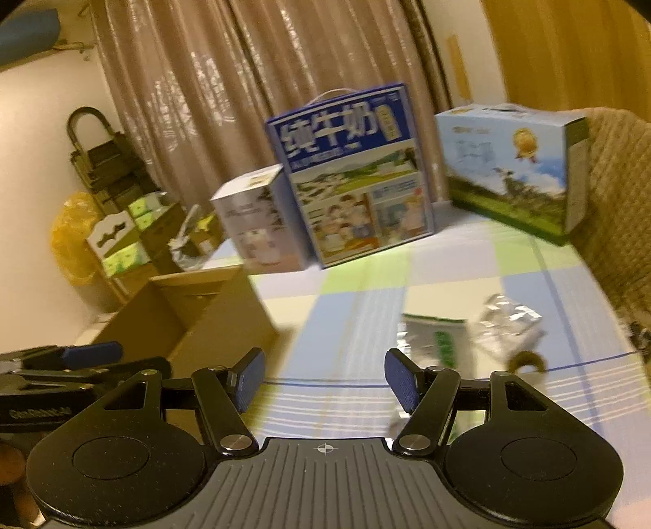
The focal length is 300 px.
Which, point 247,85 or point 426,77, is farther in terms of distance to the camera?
point 247,85

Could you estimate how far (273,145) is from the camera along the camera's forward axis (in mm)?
430

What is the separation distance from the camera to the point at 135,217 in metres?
1.35

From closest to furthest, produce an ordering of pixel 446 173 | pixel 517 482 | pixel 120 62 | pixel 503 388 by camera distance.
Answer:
pixel 517 482 < pixel 503 388 < pixel 446 173 < pixel 120 62

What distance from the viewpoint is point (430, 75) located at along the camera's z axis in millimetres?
1064

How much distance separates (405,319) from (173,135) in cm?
180.7

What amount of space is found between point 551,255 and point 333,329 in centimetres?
37.2

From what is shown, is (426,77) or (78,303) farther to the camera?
(78,303)

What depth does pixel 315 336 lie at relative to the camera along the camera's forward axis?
43.0 cm

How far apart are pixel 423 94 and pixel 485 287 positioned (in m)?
1.11

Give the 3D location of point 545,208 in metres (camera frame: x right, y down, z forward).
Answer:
(0.356, -0.118, 0.389)

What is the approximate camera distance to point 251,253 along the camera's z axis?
0.59 metres

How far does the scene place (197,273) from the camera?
412 millimetres

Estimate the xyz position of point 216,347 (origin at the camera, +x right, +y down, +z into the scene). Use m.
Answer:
(-0.124, 0.076, 0.325)

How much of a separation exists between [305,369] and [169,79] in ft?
5.82

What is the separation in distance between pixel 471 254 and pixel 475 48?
1.787 ft

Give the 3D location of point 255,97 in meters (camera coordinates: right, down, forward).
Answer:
(-0.350, -0.910, 1.281)

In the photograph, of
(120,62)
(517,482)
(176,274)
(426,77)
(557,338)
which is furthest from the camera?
(120,62)

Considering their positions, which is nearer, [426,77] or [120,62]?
[426,77]

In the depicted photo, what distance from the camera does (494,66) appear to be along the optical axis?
17.58 inches

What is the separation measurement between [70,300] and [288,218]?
1.57 m

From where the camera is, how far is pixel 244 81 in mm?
1244

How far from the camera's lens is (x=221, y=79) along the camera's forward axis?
1.28 m
